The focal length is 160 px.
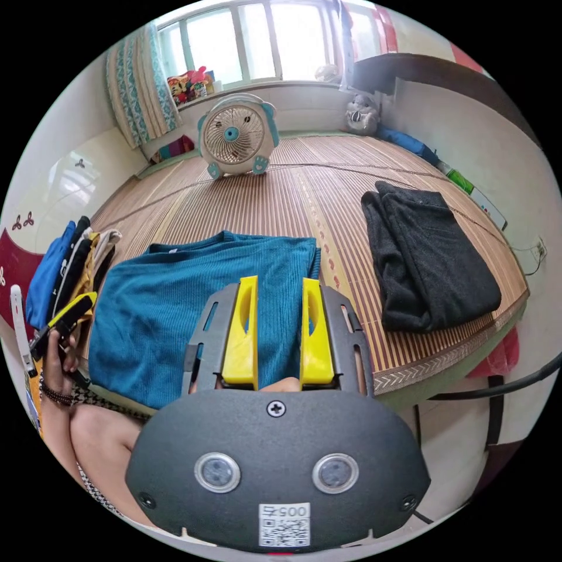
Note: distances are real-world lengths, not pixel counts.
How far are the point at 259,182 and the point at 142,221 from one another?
42.8 cm

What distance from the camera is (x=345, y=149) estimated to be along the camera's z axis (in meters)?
0.60

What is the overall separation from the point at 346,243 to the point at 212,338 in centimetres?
27.2

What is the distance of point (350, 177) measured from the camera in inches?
16.09

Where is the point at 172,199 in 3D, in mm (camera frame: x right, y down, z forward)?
(-394, -302, 460)

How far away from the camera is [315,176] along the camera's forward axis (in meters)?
0.42

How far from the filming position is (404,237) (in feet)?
0.72

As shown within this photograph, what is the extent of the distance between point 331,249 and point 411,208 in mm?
204

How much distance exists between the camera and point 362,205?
12.47 inches

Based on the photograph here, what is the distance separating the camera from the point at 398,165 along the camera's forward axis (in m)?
0.49

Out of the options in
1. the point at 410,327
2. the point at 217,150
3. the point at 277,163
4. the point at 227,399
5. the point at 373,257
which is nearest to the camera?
the point at 227,399

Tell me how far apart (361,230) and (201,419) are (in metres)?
0.34

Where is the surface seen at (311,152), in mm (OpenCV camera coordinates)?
(121, -574, 576)

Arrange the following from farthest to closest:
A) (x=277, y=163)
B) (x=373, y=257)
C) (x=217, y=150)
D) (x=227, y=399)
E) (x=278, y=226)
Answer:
1. (x=277, y=163)
2. (x=217, y=150)
3. (x=278, y=226)
4. (x=373, y=257)
5. (x=227, y=399)

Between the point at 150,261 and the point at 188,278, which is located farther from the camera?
the point at 150,261

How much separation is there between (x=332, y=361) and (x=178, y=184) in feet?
2.67

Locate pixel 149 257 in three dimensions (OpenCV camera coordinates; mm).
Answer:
(-280, -55, 272)

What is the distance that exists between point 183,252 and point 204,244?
4.2 cm

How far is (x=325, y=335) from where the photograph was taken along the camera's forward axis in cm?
7.7

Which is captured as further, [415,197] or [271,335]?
[415,197]

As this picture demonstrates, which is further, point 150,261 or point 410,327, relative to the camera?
point 150,261

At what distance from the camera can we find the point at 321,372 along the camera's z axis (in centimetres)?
6.2

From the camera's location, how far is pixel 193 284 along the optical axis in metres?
0.23
